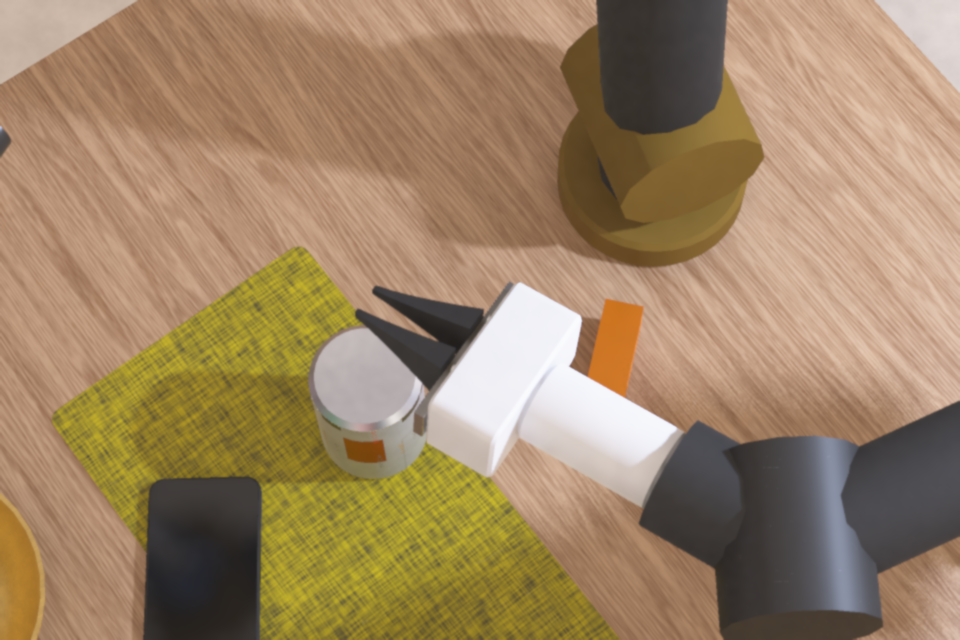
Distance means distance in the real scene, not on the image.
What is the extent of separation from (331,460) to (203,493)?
0.298 ft

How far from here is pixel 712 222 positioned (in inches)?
57.02

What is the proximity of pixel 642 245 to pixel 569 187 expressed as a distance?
0.222 feet

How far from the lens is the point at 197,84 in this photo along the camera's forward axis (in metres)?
1.53

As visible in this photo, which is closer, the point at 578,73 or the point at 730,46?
the point at 578,73

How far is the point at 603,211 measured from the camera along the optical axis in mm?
1453

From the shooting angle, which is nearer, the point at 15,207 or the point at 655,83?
the point at 655,83

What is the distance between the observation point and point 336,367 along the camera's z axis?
4.365 feet

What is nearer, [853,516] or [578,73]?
[853,516]

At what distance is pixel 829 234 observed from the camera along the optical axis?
1.48 metres

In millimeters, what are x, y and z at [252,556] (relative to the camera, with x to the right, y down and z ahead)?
(-154, 160, 1389)

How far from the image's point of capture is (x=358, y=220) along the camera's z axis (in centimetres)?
149.1

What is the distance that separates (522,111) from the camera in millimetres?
1522

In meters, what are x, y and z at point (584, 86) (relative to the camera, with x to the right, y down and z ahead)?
(0.070, -0.157, 1.378)

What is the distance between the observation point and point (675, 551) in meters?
1.40

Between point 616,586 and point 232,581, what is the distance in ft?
0.85

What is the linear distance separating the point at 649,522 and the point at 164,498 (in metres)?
0.50
